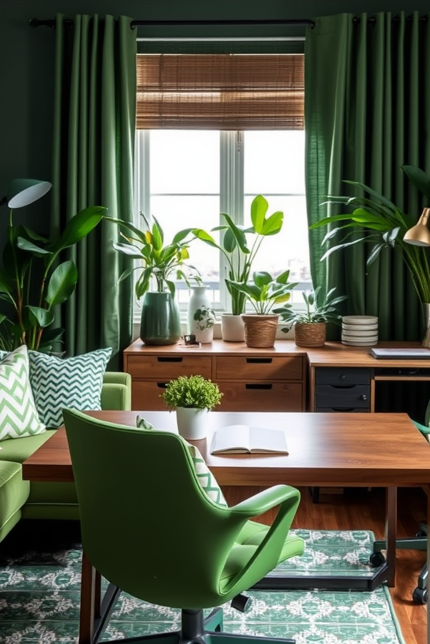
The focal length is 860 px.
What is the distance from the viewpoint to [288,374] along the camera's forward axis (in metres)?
4.49

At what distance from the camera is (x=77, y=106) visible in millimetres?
4759

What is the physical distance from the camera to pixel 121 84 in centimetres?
477

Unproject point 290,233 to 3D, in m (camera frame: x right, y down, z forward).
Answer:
(0.43, -0.51, 5.02)

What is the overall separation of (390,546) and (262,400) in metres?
1.42

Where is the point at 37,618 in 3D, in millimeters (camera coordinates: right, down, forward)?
(-623, 1043, 2985)

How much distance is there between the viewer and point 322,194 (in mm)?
4801

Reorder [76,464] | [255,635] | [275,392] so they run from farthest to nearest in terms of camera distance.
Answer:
[275,392] → [255,635] → [76,464]

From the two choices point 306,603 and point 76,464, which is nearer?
point 76,464

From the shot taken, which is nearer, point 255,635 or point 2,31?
point 255,635

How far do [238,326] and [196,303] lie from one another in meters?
0.27

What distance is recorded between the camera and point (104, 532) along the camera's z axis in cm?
228

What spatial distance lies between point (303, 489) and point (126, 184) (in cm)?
193

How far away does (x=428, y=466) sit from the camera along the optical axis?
2379mm

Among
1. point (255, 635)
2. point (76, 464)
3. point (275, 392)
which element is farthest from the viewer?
point (275, 392)

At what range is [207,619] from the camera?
2.64 m

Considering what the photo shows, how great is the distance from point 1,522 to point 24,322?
1.59 m

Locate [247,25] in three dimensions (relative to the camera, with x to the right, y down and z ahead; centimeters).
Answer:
(18, -161, 479)

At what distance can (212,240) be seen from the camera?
4.67 m

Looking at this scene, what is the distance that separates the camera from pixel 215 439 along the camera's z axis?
265 cm

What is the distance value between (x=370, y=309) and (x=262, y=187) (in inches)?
37.5

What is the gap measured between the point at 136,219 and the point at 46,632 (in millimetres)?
2711
